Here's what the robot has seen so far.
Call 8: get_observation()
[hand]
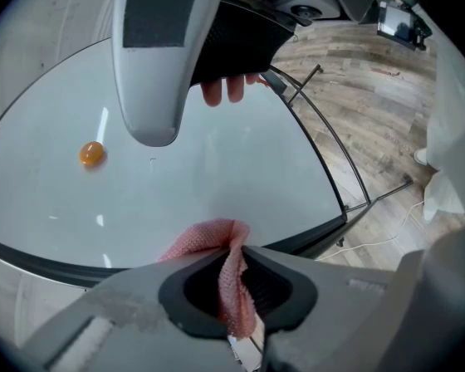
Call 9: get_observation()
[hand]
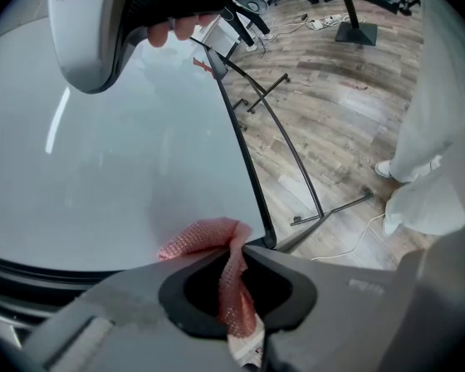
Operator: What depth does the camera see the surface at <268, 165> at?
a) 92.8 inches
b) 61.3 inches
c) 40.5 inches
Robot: c
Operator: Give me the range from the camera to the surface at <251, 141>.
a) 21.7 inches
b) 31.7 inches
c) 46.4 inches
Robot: c
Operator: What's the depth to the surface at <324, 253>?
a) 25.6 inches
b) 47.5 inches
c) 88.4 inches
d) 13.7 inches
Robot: a
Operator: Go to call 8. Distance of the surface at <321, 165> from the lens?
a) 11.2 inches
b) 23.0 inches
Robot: a
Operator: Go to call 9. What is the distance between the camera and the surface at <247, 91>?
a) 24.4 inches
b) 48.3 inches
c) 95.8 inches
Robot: b
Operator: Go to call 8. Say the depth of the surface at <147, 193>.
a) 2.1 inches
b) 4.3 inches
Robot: b
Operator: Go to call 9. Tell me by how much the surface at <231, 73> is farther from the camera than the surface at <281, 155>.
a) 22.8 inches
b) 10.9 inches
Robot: a
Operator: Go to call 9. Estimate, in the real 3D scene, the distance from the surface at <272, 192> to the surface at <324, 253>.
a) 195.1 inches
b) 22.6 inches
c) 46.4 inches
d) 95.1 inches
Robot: b
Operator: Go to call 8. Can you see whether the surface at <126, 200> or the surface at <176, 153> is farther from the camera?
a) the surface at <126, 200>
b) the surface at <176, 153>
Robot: b
